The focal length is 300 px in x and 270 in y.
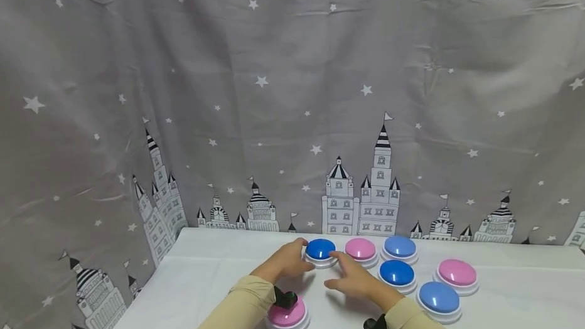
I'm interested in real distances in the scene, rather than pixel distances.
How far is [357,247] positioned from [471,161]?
0.32 m

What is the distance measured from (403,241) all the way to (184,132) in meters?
0.60

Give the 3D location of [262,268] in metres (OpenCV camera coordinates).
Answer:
(-0.054, 0.211, 0.541)

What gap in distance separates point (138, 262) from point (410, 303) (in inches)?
21.75

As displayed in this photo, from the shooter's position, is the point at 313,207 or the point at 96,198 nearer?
the point at 96,198

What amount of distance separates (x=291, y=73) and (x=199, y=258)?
530 mm

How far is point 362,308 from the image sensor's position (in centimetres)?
56.5

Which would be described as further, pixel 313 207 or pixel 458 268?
pixel 313 207

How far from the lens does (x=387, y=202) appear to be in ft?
2.39

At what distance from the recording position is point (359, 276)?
540 millimetres

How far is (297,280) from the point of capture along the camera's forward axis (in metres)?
0.65

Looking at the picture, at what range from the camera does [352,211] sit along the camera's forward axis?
0.76 meters

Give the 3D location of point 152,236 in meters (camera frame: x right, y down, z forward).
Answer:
(-0.323, 0.185, 0.698)

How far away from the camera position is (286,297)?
523 millimetres

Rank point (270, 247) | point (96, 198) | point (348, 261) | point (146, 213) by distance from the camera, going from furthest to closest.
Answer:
point (270, 247)
point (146, 213)
point (348, 261)
point (96, 198)

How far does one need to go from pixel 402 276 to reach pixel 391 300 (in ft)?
0.49

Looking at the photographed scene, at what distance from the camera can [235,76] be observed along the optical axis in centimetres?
63.0

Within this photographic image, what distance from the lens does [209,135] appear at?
0.71 metres

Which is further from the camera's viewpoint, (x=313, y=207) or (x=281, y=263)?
(x=313, y=207)

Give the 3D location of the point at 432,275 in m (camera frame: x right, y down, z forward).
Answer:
(0.300, 0.263, 0.617)

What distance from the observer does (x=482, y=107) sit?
1.907 ft

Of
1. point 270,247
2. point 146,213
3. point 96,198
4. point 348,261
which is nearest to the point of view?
point 96,198

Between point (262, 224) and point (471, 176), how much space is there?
20.63 inches
